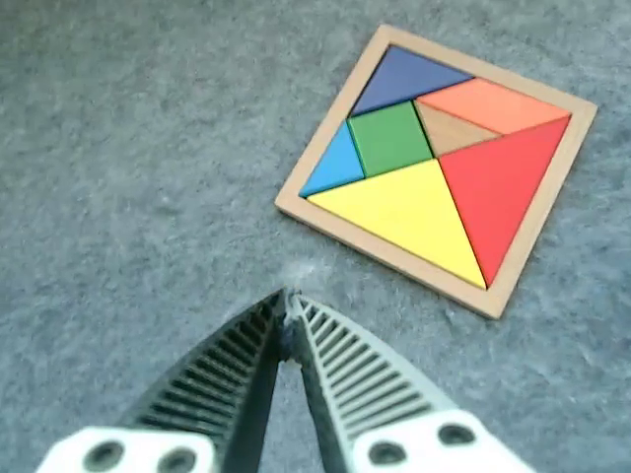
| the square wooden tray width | 12.1cm. |
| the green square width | 3.5cm. |
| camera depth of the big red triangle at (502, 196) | 21.4cm. |
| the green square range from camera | 23.0cm. |
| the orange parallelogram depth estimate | 22.7cm. |
